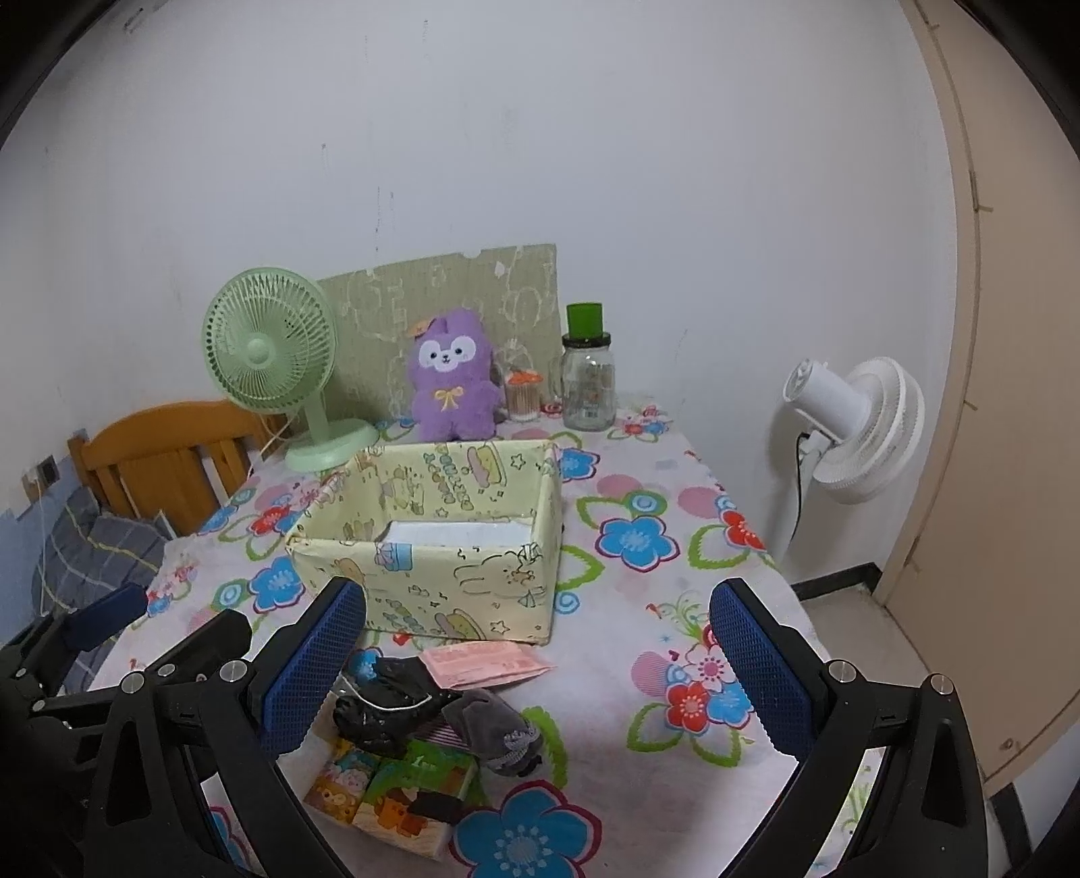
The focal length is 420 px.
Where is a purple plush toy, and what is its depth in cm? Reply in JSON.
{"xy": [455, 400], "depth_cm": 60.0}
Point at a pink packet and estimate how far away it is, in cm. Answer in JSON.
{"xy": [474, 662], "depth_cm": 24.1}
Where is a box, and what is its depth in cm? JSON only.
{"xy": [474, 583], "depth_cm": 25.8}
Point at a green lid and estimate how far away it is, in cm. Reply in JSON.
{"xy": [582, 315], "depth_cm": 55.2}
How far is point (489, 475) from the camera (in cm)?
38.8
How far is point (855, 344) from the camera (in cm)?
70.2
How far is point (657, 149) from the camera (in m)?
0.540
